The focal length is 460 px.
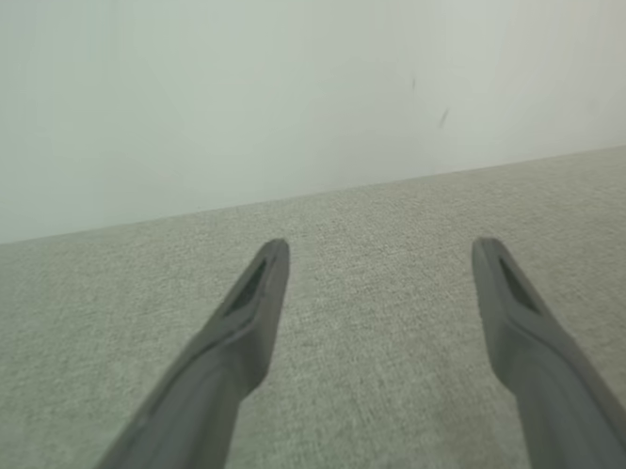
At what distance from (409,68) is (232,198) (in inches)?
8.26

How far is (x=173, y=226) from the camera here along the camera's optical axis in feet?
1.270

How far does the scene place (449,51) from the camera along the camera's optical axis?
0.427 meters

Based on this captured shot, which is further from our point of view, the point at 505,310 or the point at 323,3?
the point at 323,3

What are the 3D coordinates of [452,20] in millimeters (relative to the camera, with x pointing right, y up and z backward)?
(133, 206, -415)

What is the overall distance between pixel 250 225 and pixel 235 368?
11.53 inches

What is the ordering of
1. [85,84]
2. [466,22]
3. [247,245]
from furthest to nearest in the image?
[466,22] > [85,84] > [247,245]

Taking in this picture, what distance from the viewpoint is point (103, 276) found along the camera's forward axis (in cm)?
31.7

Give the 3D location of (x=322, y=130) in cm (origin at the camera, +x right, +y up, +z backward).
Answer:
(1.1, 10.0, -43.3)

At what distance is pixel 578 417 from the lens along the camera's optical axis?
62mm

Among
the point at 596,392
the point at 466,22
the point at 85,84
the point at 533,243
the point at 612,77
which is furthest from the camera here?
the point at 612,77

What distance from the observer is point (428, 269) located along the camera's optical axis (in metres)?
0.266

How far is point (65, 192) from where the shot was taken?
404 millimetres

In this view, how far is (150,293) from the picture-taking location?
28.6cm

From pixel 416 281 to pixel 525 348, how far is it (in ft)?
0.597

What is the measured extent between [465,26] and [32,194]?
1.353ft

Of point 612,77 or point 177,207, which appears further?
point 612,77

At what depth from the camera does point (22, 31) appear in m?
0.351

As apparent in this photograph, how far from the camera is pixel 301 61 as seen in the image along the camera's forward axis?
40.2cm

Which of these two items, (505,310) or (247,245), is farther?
(247,245)

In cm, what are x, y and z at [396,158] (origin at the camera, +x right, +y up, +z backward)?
(8.8, 8.0, -46.1)

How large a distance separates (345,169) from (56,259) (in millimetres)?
256

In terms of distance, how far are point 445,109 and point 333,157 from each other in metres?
0.128
